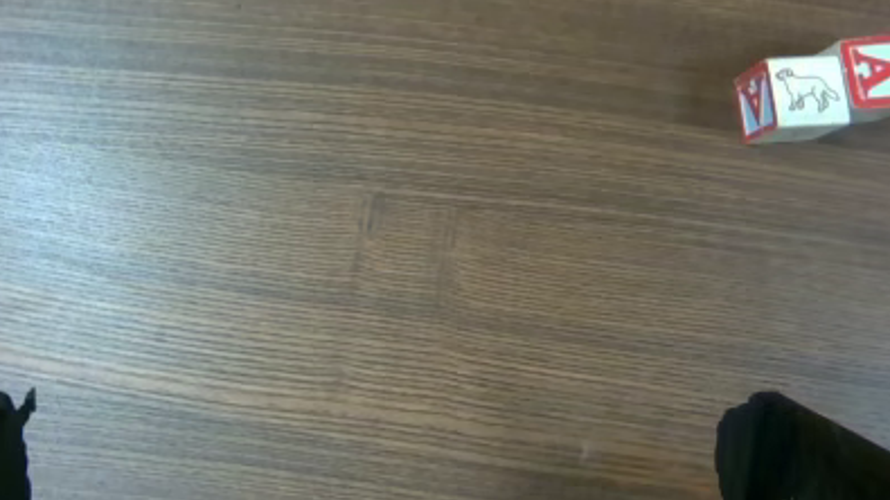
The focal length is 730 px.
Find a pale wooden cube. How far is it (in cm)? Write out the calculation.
Location: (794, 106)
Edge pixels: (788, 57), (797, 140)
Apparent size = √((797 - 788)² + (140 - 57)²) = 83 px
Physical size ≈ 3.4 cm
Depth = focal length × physical size / apparent size = 730 × 3.4 / 83 = 29.9 cm
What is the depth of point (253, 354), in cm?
29.9
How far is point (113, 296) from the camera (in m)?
0.304
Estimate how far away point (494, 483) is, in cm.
28.9
